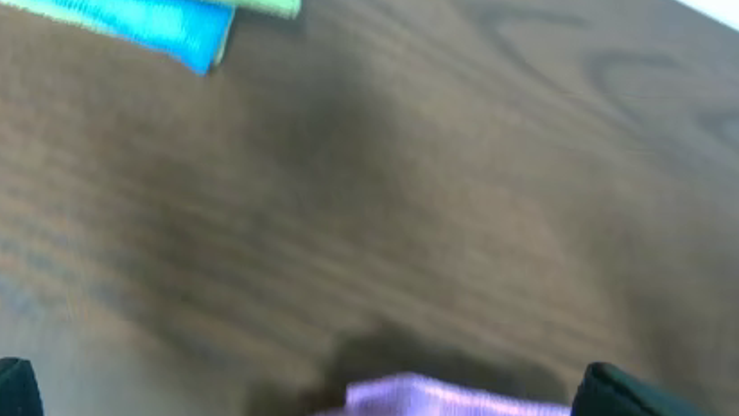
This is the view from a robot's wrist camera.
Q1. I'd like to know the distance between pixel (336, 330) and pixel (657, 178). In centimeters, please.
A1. That's roughly 25.4 centimeters.

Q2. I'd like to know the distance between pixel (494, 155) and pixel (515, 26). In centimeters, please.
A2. That's roughly 10.0 centimeters.

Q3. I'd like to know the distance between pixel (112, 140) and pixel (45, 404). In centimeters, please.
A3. That's roughly 11.6 centimeters.

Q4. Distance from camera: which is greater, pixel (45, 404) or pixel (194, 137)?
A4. Pixel (194, 137) is further.

